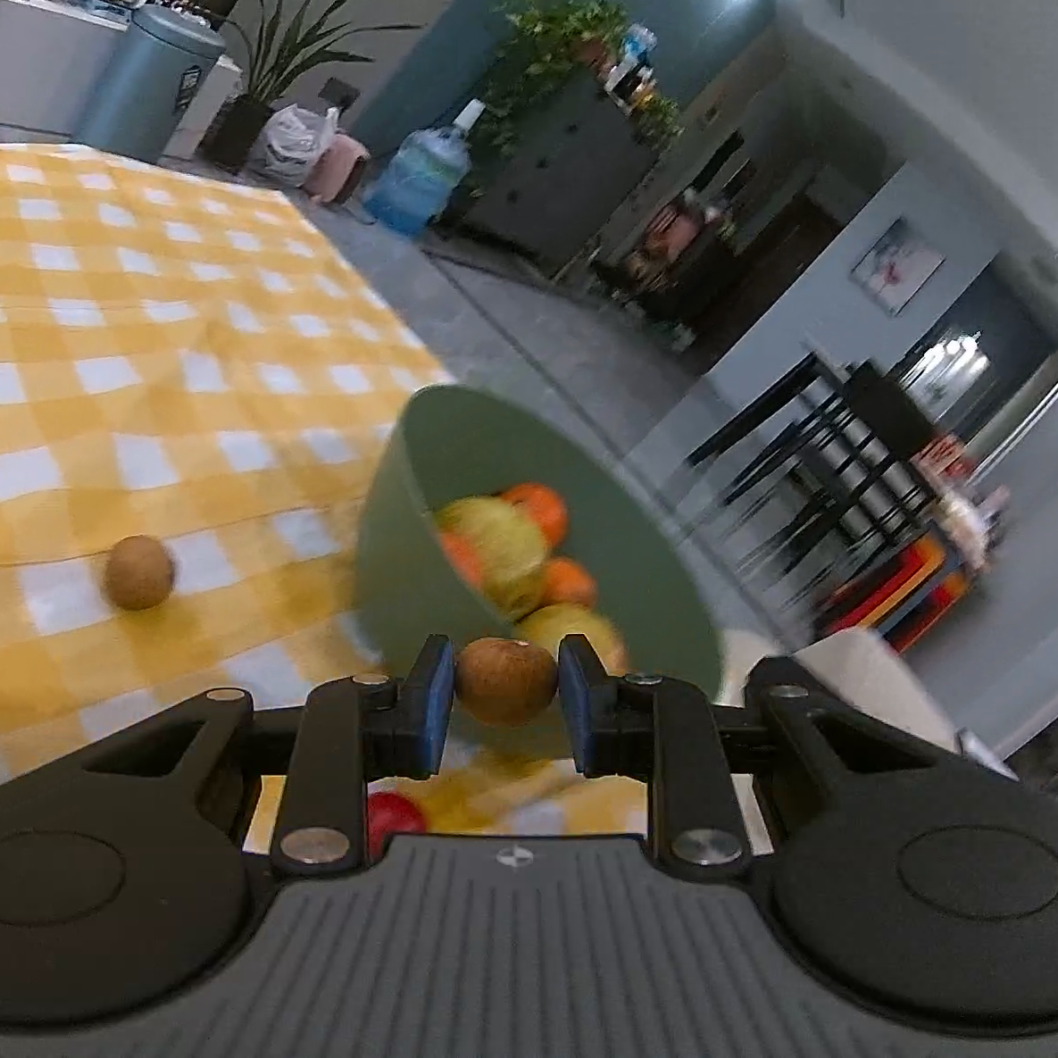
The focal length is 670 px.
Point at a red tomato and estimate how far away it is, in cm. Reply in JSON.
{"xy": [388, 810], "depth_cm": 20.2}
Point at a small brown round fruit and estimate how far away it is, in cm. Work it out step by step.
Location: (503, 677)
Opposite edges: (506, 639), (506, 726)
Span in the image = 726 - 639 = 87 px
Real span ≈ 1.9 cm
Depth = focal length × real span / span in the image = 670 × 1.9 / 87 = 14.6 cm
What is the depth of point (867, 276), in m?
3.852
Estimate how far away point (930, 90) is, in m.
2.773
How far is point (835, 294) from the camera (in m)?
3.983
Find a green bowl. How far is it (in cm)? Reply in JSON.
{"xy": [458, 443], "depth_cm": 34.2}
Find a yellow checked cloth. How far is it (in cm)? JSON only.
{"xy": [52, 354], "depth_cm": 25.6}
